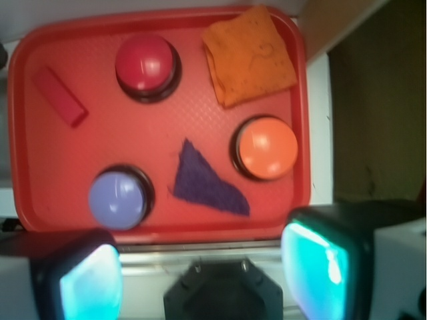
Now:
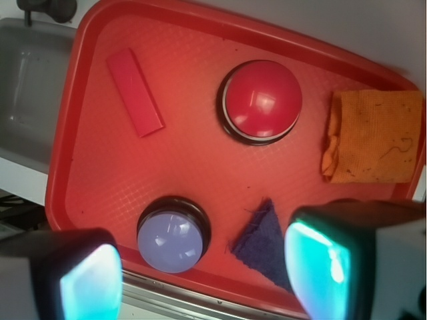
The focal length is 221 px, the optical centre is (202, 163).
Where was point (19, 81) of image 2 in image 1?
out of view
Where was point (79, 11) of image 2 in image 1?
[9, 57]
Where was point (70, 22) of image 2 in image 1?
[5, 66]
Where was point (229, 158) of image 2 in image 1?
[143, 118]
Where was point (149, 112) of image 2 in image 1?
[71, 104]
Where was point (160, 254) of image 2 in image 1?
[110, 211]
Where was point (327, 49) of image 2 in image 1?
[184, 11]
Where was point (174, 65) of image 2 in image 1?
[81, 66]
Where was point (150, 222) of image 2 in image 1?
[93, 187]
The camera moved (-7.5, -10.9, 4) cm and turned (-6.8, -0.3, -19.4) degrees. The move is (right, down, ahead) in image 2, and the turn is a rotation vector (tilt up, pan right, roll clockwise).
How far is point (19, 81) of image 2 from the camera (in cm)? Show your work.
Match in image 1: out of view, so can't triangulate
Depth ≈ 25.2 cm
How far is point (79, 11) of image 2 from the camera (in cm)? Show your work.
Match in image 1: (9, 57)
Lens distortion: too large to triangulate
Depth ≈ 23.7 cm
